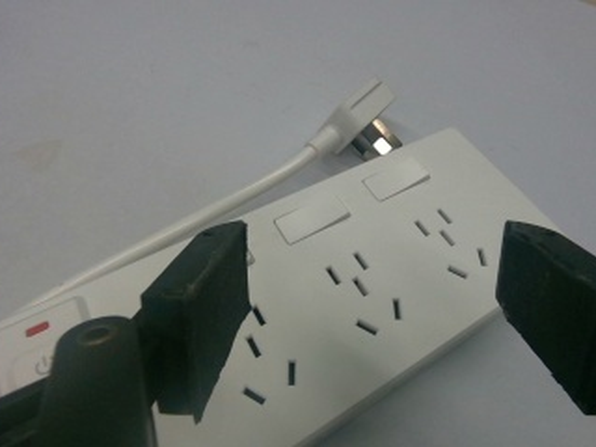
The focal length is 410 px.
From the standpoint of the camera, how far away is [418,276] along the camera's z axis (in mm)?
154

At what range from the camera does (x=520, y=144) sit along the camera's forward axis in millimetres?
229

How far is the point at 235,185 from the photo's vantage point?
0.211 meters

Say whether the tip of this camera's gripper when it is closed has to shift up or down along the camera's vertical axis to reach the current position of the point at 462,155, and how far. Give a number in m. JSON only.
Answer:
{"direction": "up", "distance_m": 0.039}

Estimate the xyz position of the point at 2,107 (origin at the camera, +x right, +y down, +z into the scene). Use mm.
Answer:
(-161, -64, 237)

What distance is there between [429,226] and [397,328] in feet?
0.158

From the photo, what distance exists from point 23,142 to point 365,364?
8.18 inches

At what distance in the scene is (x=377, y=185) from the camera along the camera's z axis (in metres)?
0.178

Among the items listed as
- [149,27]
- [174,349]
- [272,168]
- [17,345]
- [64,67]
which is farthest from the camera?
[149,27]

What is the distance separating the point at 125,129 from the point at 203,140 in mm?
43

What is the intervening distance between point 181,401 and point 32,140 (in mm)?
206

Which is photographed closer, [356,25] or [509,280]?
[509,280]

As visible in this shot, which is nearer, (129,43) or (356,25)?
(129,43)

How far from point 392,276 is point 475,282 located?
3.4 cm

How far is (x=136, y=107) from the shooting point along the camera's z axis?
0.240m

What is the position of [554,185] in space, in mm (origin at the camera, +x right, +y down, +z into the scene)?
(143, -21, 212)

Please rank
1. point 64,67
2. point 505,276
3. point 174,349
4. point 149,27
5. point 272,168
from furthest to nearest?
point 149,27
point 64,67
point 272,168
point 505,276
point 174,349

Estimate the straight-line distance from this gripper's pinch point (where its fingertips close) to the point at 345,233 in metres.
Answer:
0.053

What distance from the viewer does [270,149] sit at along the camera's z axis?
0.736 ft

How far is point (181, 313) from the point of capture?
2.71 inches

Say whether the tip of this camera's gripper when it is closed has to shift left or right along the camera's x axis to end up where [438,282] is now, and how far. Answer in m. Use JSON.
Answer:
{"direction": "right", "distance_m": 0.035}

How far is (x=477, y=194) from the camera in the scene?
177 mm

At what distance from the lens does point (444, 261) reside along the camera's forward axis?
0.519 feet

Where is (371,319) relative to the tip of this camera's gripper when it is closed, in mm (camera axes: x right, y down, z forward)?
(7, 28, 34)

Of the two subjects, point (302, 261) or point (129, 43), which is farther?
point (129, 43)

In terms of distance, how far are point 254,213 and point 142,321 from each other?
0.330 ft

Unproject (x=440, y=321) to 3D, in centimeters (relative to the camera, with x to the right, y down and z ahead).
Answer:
(5.2, 3.6, 14.4)
